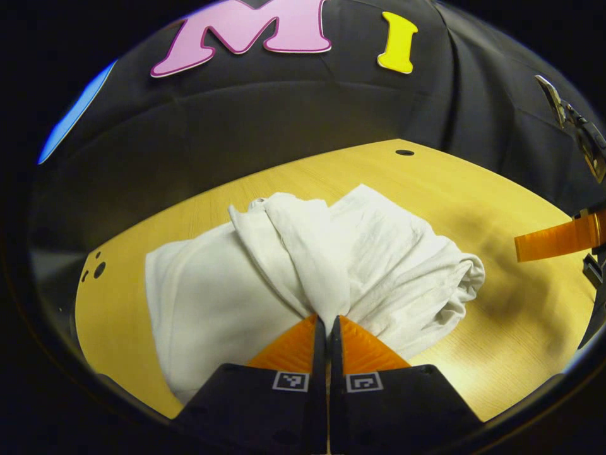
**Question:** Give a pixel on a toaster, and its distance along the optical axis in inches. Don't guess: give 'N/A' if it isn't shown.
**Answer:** N/A

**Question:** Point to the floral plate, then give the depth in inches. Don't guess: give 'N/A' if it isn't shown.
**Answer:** N/A

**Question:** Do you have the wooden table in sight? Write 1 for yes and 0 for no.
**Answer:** 1

